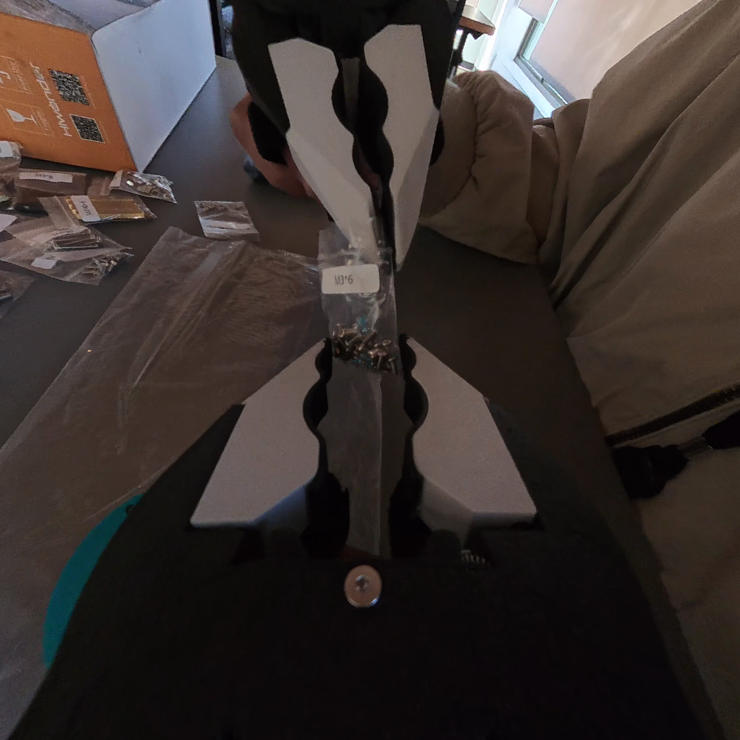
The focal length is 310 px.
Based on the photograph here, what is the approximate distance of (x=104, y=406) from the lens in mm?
160

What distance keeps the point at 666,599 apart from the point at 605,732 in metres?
0.210

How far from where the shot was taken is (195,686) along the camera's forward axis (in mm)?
40

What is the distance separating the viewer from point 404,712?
0.038 metres

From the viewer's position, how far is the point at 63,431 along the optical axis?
0.490 feet

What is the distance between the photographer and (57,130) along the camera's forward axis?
0.235 m

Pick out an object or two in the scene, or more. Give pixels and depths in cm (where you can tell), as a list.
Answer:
- dark table [460, 304]: 27.5 cm
- large clear plastic sheet [192, 320]

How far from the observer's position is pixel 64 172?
0.803 ft

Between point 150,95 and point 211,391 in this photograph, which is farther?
point 150,95

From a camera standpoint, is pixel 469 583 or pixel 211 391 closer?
pixel 469 583

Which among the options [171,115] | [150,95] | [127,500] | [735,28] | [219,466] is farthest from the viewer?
[171,115]

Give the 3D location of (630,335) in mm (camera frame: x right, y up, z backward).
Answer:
(193, 26, -230)

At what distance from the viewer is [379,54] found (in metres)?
0.123

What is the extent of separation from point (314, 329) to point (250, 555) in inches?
6.87

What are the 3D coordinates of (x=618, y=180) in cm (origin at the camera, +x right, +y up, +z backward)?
(20.0, 15.2, -24.9)

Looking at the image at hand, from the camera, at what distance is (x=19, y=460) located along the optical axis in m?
0.139

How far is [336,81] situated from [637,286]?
244 millimetres

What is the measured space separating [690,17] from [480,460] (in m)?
0.354
